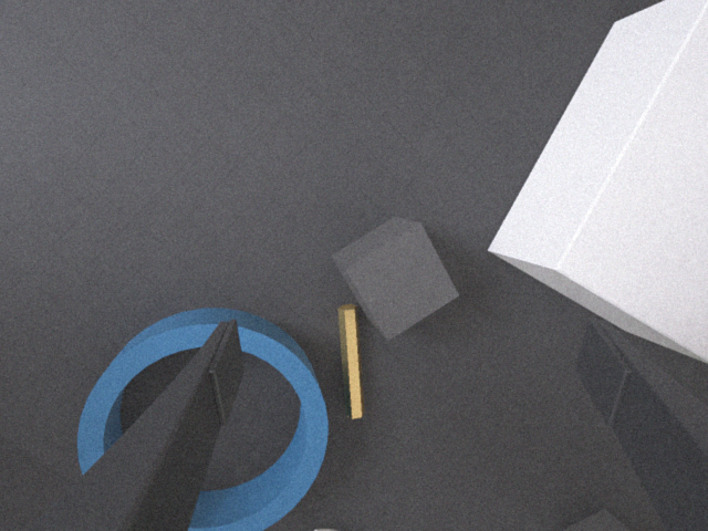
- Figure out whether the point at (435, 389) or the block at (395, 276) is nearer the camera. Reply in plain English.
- The block at (395, 276) is closer.
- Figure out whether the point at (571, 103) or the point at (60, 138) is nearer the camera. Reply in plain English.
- The point at (60, 138) is closer.
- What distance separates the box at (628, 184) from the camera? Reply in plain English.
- Approximately 174 mm.
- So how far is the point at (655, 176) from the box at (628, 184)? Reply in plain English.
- I get 11 mm.
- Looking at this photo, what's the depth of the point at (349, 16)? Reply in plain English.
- I'd estimate 194 mm.
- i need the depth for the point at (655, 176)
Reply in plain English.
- Close to 176 mm.
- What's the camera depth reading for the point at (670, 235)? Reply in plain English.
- 181 mm from the camera.
